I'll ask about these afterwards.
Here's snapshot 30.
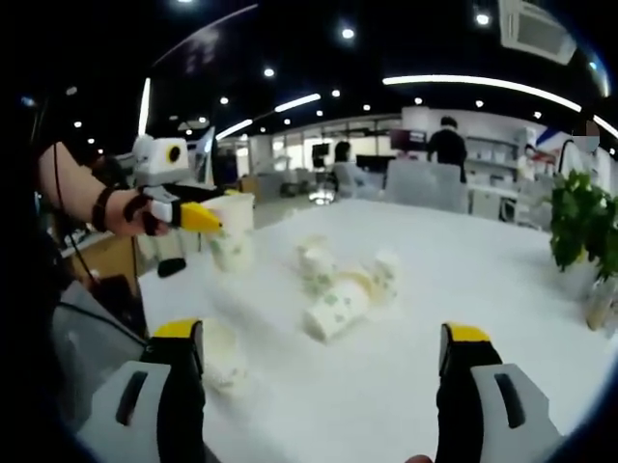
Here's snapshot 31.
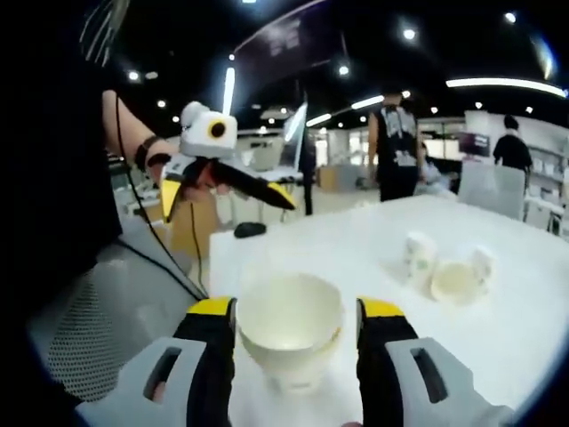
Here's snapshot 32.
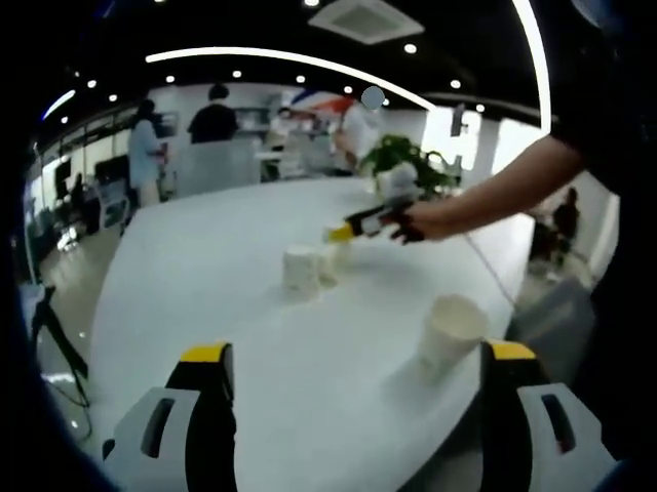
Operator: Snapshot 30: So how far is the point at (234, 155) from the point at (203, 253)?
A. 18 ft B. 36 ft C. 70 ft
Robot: A
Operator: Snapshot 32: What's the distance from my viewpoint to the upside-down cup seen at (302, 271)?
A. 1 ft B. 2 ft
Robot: A
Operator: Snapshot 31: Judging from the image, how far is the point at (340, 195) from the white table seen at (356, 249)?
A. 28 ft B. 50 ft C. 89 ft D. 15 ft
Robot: D
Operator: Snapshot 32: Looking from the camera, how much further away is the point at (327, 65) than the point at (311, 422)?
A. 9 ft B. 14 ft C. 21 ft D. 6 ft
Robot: A
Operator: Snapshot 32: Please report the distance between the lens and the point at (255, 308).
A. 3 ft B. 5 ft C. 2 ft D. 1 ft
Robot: D
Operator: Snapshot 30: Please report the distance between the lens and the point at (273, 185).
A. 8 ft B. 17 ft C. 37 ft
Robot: B
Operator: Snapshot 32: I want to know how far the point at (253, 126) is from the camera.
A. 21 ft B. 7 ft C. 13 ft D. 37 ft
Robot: C
